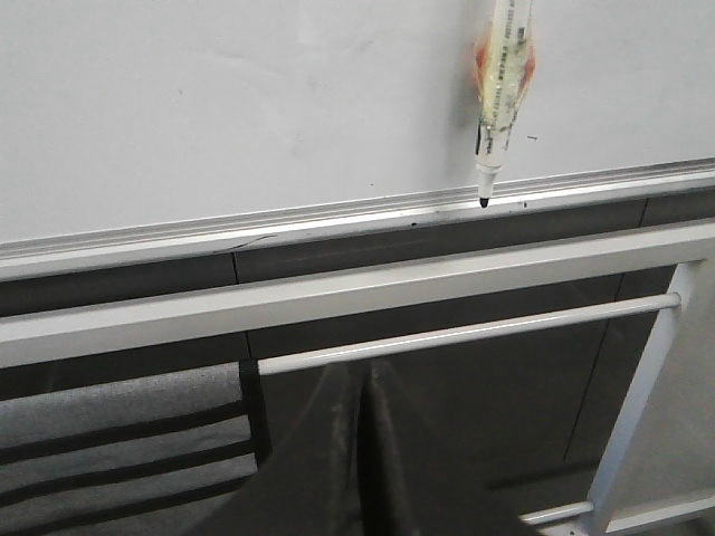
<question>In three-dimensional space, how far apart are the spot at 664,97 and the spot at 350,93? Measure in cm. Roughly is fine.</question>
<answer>Close to 16 centimetres.</answer>
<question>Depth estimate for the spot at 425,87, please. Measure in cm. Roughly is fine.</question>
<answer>It's about 25 centimetres away.</answer>
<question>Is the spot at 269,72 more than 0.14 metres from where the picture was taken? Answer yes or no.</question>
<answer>yes</answer>
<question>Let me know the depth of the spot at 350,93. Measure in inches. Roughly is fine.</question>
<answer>Its depth is about 10 inches.</answer>
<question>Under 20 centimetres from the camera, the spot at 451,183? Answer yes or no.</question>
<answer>no</answer>
